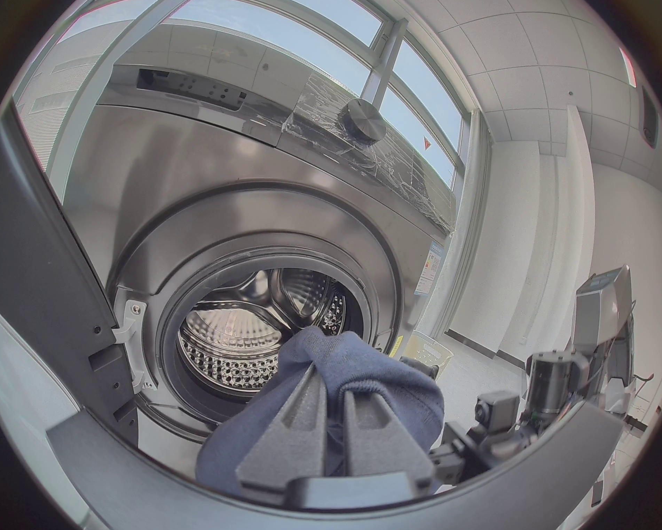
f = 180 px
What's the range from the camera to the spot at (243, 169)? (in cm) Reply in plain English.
14.4 cm.
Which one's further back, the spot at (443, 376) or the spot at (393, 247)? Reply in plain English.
It's the spot at (443, 376).
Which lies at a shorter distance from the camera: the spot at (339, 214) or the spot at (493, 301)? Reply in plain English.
I'd say the spot at (339, 214).
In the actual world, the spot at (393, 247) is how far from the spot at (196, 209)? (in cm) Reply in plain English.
It's about 25.5 cm.
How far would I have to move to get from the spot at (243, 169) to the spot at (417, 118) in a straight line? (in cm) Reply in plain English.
Just about 178.2 cm.
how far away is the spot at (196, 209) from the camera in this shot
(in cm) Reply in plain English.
That's 13.9 cm.
